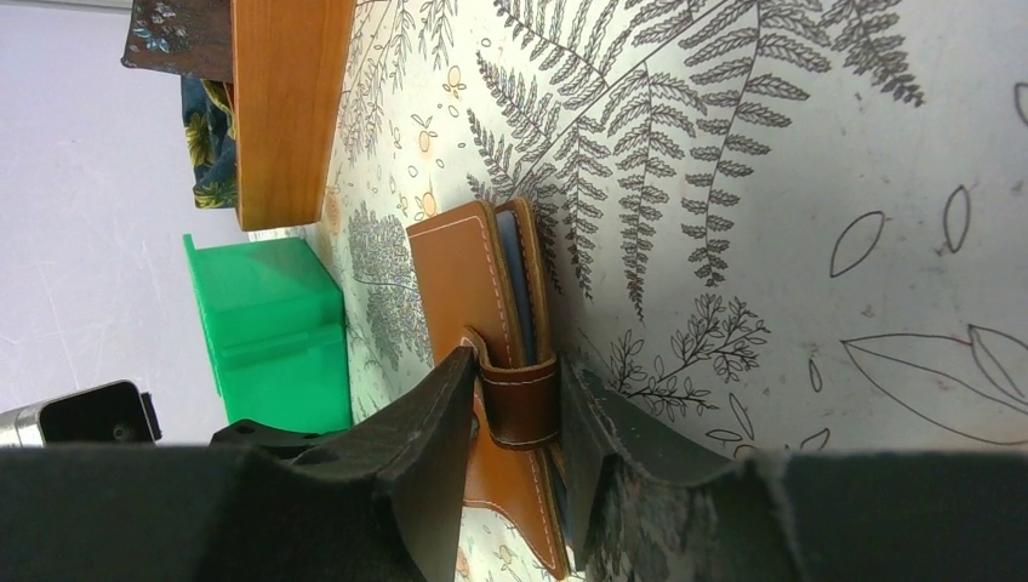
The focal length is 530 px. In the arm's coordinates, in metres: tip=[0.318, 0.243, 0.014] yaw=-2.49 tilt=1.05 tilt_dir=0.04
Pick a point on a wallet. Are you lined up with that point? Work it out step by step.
Wallet: pixel (477, 257)
Spot straight below the gripper: (516, 361)
Offset right in the image: about -0.009 m
Offset up in the image: about 0.029 m
Image right, in the arm's axes = (cos(yaw), sin(yaw)) = (cos(-2.49), sin(-2.49)) = (-0.795, -0.606)
Image up, in the arm's axes = (-sin(yaw), cos(yaw)) = (0.606, -0.795)
Move = offset right * image right + offset up * image up = -0.009 * (-0.795, -0.606) + 0.029 * (0.606, -0.795) = (0.025, -0.018) m
Target = tip + move = (0.318, 0.243) + (0.025, -0.018) = (0.343, 0.225) m
Distance to move = sqrt(0.025^2 + (-0.018)^2) = 0.031 m
Lined up (within 0.02 m)? 0.031 >= 0.02, so no
